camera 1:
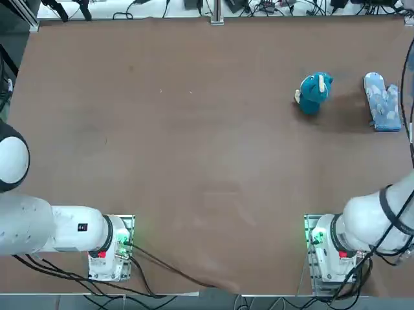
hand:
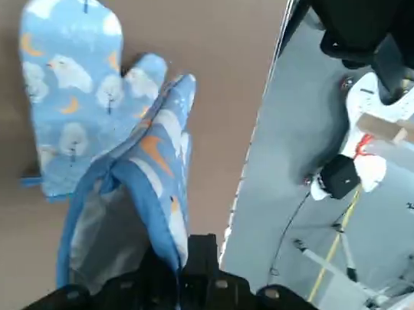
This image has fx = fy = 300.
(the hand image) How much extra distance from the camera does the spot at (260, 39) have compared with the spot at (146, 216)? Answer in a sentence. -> The distance from the camera to the spot at (260, 39) exceeds that to the spot at (146, 216) by 0.36 metres.
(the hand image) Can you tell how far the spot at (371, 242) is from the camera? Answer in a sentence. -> The distance from the camera to the spot at (371, 242) is 3.20 metres.
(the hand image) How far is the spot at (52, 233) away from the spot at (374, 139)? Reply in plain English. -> Straight-line distance, the spot at (52, 233) to the spot at (374, 139): 2.01 metres.
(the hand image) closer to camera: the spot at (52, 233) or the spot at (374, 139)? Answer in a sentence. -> Depth-wise, of the spot at (52, 233) and the spot at (374, 139), the nearer is the spot at (52, 233).
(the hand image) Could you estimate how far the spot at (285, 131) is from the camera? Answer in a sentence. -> Along the camera's viewing axis, the spot at (285, 131) is 1.72 metres out.
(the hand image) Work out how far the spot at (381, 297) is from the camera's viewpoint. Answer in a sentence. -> Seen from the camera, the spot at (381, 297) lies at a depth of 1.94 metres.
